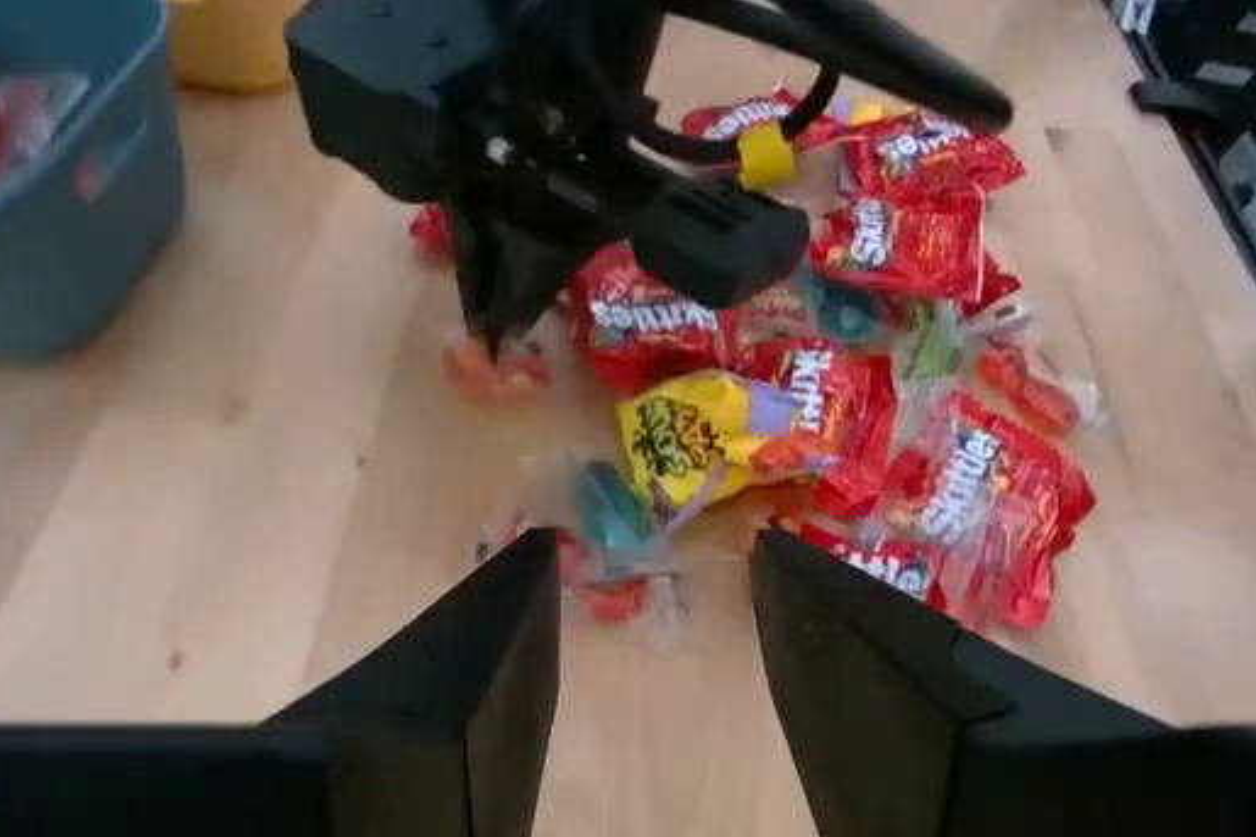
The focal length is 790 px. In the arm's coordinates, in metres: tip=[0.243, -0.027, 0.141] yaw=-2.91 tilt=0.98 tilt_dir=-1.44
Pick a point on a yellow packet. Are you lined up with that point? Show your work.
Yellow packet: at (698, 438)
Where the gripper would land if it went straight down: (565, 789)
Offset right in the image ≈ 0.041 m
Offset up in the image ≈ 0.108 m
Image right, in the arm's axes = (cos(yaw), sin(yaw)) = (cos(-2.91), sin(-2.91)) = (-0.973, -0.230)
Image up, in the arm's axes = (-sin(yaw), cos(yaw)) = (0.230, -0.973)
Move = offset right × image right + offset up × image up = 0.041 × (-0.973, -0.230) + 0.108 × (0.230, -0.973) = (-0.015, -0.115) m
New position = tip + move = (0.243, -0.027) + (-0.015, -0.115) = (0.228, -0.142) m
Distance to move = √((-0.015)² + (-0.115)²) = 0.116 m
Lined up (within 0.02 m)? 0.116 ≥ 0.02, so no
